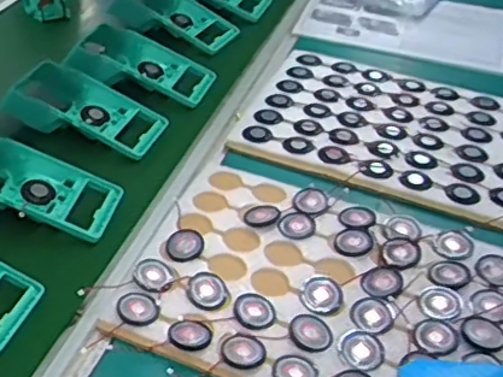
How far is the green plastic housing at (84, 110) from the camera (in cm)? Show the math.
Opposite edges: (18, 81), (151, 147)
True size: about 17.5 cm
Apparent size = sqrt((151 - 18)^2 + (147 - 81)^2) = 148 px
Focal length: about 680 px
Depth = focal length * true size / apparent size = 680 * 17.5 / 148 = 80.4 cm
